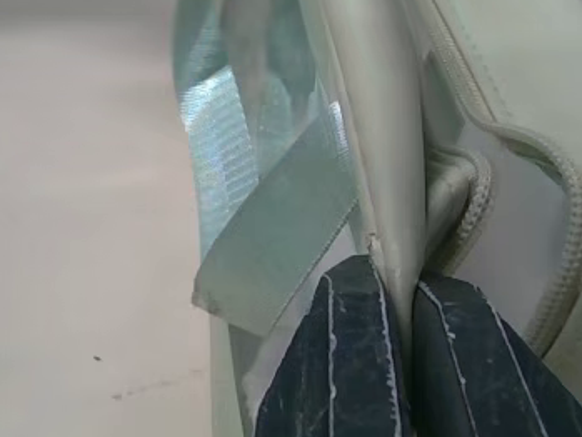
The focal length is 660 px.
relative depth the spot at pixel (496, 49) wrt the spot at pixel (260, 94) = -6cm
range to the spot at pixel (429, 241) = 10cm
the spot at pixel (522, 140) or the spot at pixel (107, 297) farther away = the spot at pixel (107, 297)
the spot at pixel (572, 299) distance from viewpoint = 9cm
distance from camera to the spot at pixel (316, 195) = 11cm
